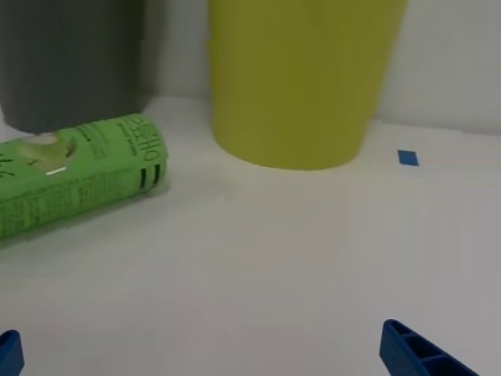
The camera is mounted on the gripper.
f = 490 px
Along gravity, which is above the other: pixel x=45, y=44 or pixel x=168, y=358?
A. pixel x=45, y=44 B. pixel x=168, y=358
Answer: A. pixel x=45, y=44
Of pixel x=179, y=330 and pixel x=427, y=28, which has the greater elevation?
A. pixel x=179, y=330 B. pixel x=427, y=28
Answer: B. pixel x=427, y=28
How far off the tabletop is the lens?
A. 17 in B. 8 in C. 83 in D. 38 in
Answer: B. 8 in
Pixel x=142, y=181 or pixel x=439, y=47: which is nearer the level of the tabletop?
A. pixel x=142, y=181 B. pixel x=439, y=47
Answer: A. pixel x=142, y=181
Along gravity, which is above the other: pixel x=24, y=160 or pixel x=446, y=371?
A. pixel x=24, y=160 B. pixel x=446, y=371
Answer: B. pixel x=446, y=371
